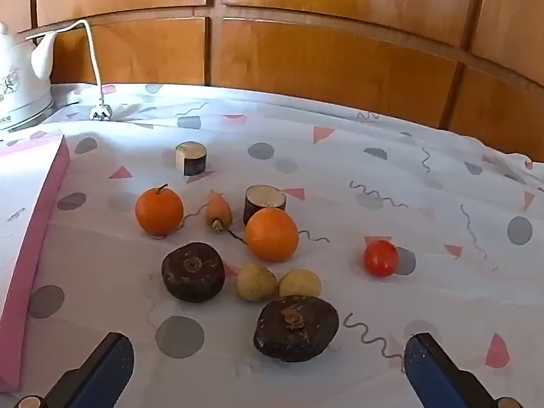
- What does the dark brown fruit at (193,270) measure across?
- 41 mm
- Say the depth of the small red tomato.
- 244 mm
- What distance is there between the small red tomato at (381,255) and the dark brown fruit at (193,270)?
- 140 mm
